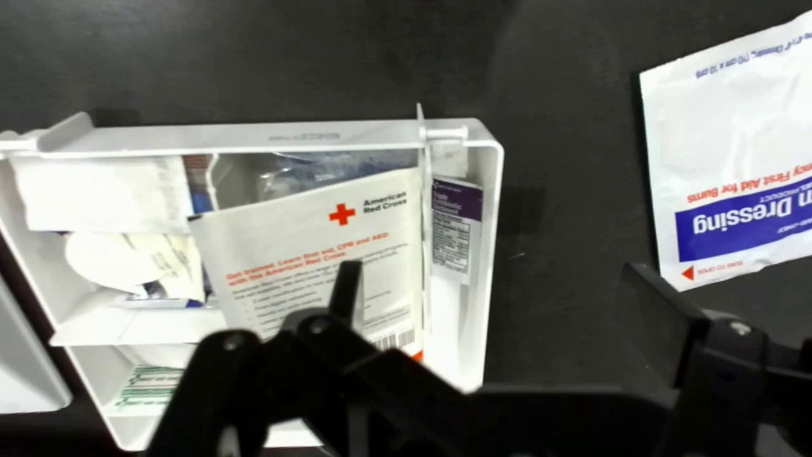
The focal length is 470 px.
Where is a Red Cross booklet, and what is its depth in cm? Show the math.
Location: (304, 235)
Opposite edges: (203, 264), (421, 261)
Size in the image = sqrt((421 - 203)^2 + (264 - 261)^2) = 218 px
True size: about 10.2 cm
Distance = focal length * true size / size in the image = 470 * 10.2 / 218 = 22.0 cm
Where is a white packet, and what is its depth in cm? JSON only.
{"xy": [104, 197], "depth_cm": 21.0}
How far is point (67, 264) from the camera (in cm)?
24.5
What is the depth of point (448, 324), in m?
0.289
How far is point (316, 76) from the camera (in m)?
0.218
